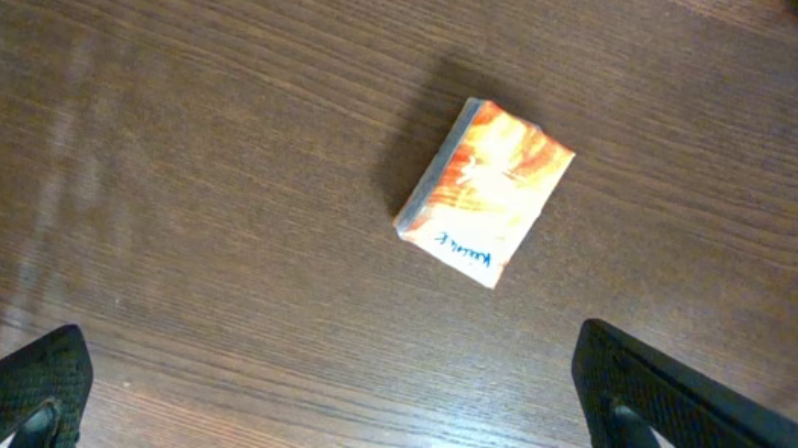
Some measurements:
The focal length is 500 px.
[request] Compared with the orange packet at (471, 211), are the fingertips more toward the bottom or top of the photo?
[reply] The fingertips are closer to the bottom edge than the orange packet at (471, 211).
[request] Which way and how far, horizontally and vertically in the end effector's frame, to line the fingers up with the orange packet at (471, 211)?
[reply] It's 6.2 centimeters right and 4.0 centimeters down.
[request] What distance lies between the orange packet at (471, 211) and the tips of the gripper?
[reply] That's about 14.3 centimeters.
